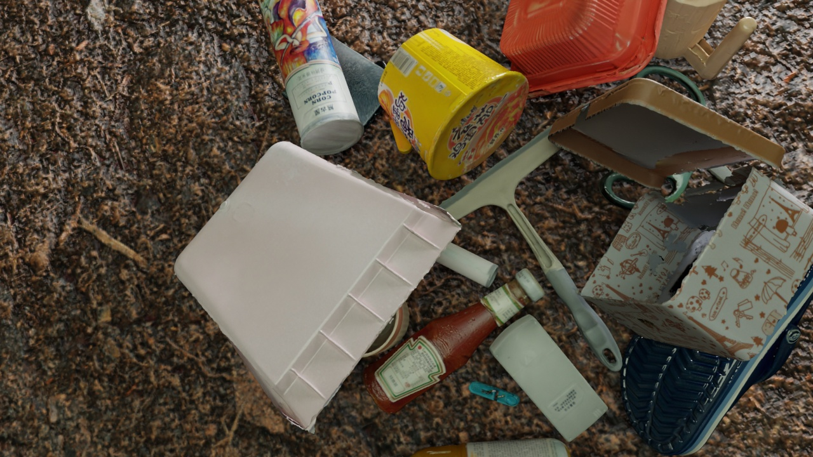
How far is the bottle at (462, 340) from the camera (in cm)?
60.3
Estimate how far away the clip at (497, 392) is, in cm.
61.6
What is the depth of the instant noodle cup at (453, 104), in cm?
62.6
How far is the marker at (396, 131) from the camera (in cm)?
69.2
